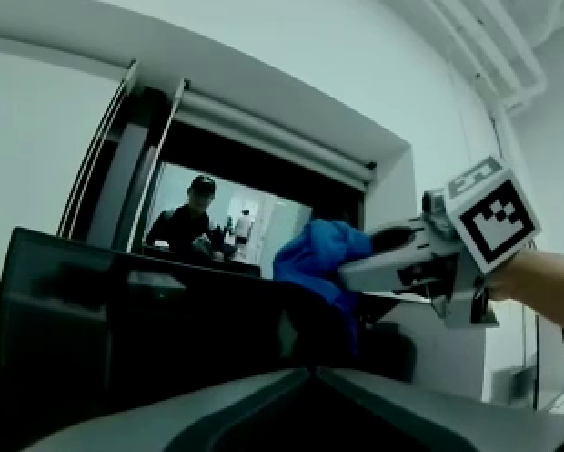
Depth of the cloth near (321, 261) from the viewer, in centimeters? The camera is 25.3 cm from the cloth near (321, 261).
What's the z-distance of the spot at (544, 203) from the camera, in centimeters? It's about 134.7 cm away.
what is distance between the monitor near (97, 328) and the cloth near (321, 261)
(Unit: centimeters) I'd say 19.0 cm.
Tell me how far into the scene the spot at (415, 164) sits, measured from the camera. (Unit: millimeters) Roughly 835 mm.
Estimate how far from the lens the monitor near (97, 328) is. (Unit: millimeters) 164 mm.
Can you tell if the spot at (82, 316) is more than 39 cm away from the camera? no
